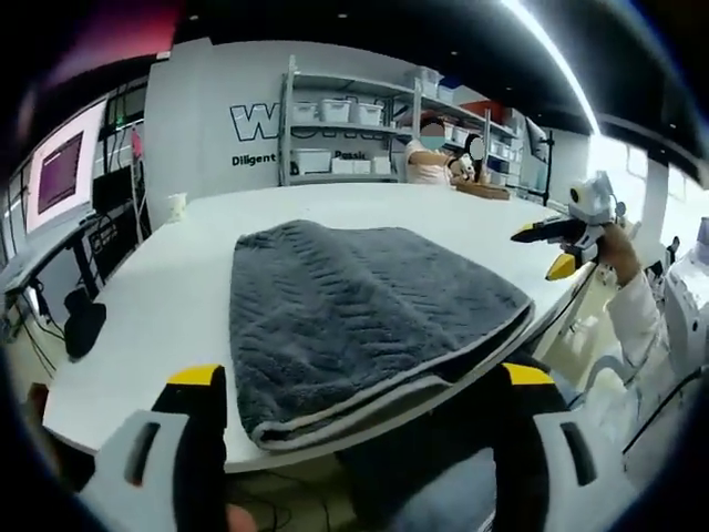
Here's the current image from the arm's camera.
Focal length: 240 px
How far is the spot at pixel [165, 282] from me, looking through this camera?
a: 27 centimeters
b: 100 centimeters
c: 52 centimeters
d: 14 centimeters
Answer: a
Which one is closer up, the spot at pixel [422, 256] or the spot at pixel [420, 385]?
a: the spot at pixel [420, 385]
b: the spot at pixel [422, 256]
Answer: a
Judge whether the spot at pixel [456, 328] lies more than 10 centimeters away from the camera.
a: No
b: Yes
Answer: b
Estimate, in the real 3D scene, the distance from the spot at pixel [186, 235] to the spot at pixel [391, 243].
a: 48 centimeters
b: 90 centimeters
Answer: a
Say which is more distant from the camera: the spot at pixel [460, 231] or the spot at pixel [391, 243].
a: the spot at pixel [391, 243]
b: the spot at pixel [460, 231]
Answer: b
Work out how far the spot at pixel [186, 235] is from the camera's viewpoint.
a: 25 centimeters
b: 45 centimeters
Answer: b
